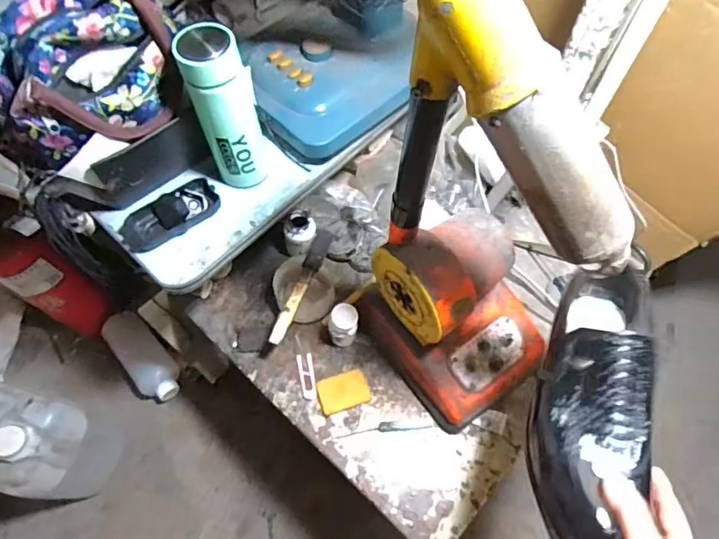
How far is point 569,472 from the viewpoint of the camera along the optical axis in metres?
0.38

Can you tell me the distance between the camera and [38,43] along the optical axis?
440mm

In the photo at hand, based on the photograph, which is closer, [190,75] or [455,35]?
[455,35]

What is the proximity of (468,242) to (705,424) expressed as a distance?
0.86m

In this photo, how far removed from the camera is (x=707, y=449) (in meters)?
1.01

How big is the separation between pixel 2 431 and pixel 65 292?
0.974ft

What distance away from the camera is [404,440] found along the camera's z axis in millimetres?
662

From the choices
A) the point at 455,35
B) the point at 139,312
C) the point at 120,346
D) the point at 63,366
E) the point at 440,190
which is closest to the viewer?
the point at 455,35

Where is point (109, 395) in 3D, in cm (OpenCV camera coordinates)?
(-54.6, 27.5, 103.7)

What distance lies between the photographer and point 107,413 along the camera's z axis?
1.01 m

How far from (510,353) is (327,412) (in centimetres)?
26.7

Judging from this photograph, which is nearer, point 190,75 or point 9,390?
point 190,75

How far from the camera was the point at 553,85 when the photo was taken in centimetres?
63.8

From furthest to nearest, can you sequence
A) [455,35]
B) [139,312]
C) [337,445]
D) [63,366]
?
1. [63,366]
2. [139,312]
3. [337,445]
4. [455,35]

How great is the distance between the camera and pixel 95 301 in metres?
0.99

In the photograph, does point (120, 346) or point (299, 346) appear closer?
point (299, 346)

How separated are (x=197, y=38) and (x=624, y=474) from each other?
534 mm

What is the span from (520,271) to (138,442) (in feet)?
2.77

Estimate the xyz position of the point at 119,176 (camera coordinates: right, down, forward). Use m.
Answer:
(-0.277, -0.107, 0.547)

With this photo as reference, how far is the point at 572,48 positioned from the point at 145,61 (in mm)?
499

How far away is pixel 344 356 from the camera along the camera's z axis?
71.3cm

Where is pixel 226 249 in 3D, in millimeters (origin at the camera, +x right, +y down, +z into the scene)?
(-164, -25, 586)

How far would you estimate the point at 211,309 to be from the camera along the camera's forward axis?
74.7cm
